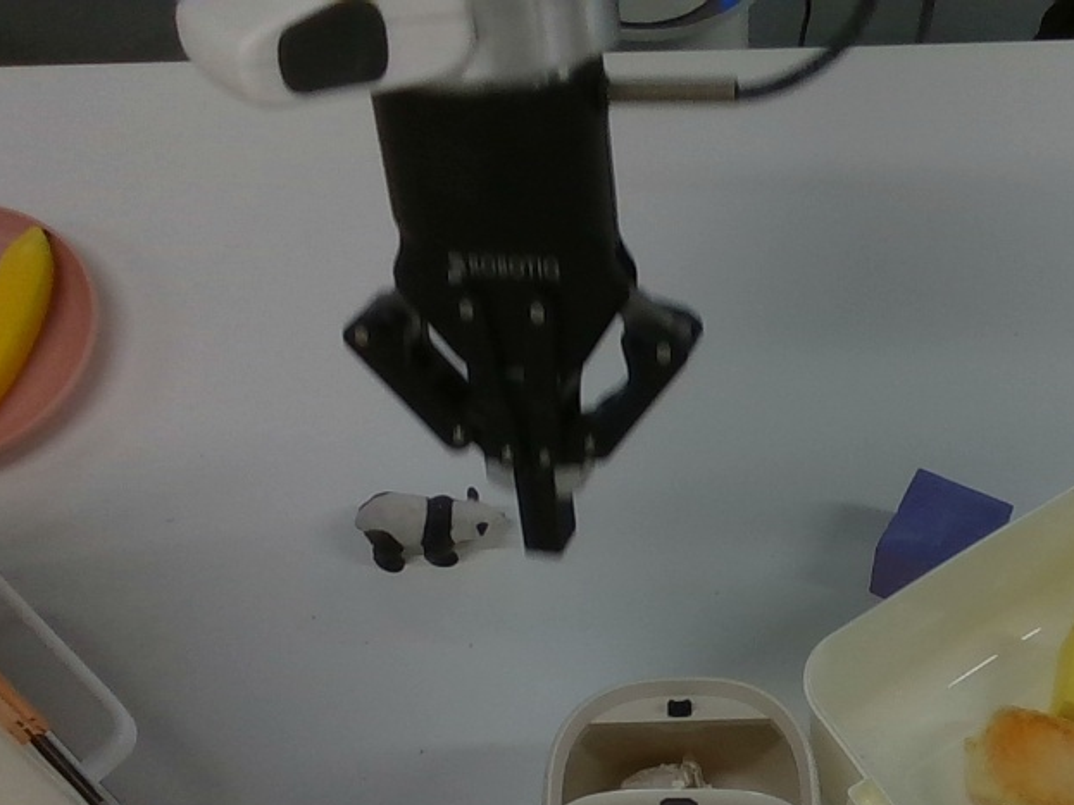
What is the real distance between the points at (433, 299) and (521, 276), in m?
0.034
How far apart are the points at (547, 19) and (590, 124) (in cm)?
4.1
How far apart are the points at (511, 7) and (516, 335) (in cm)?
11.8
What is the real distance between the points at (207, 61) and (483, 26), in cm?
7.9
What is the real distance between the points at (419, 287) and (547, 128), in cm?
8.5
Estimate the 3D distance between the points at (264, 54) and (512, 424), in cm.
16.1
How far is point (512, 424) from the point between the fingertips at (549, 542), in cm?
5.7
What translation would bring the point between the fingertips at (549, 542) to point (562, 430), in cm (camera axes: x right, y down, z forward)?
1.1, -3.8, -4.3
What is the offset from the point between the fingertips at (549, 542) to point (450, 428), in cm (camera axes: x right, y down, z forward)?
-3.1, -3.9, -3.5
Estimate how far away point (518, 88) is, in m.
0.470
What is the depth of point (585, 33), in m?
0.461
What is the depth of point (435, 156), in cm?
47.4
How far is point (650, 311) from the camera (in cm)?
52.7
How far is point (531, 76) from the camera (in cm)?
46.9
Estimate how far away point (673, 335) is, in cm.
52.5
